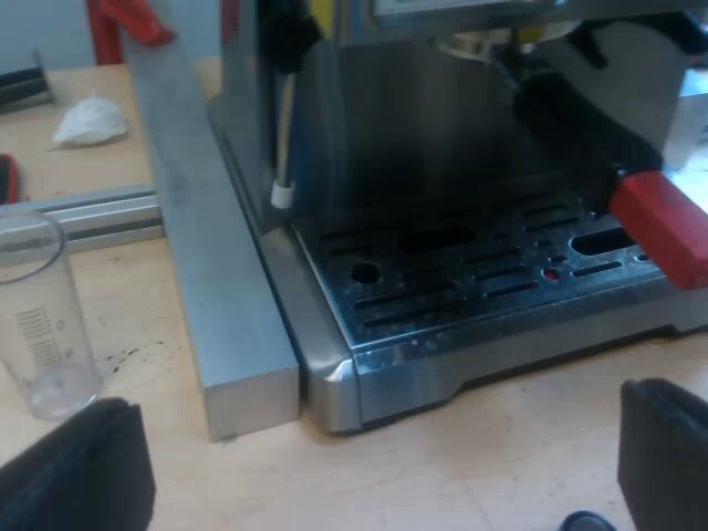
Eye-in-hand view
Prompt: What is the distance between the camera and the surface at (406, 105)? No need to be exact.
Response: Somewhere near 40 cm.

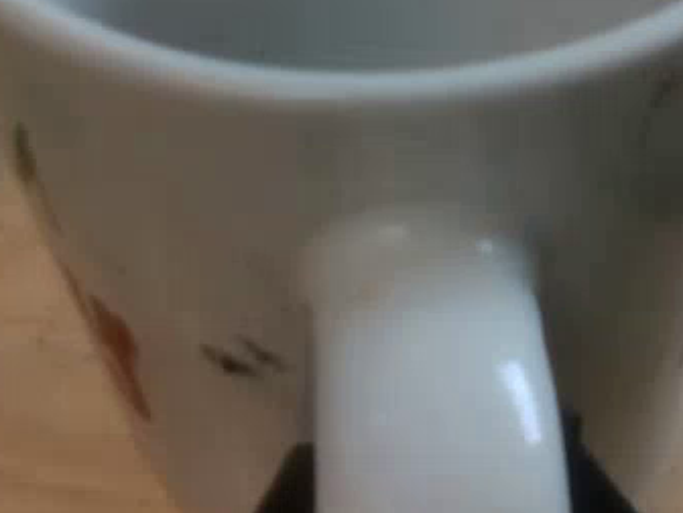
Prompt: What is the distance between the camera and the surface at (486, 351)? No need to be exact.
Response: Somewhere near 9 cm.

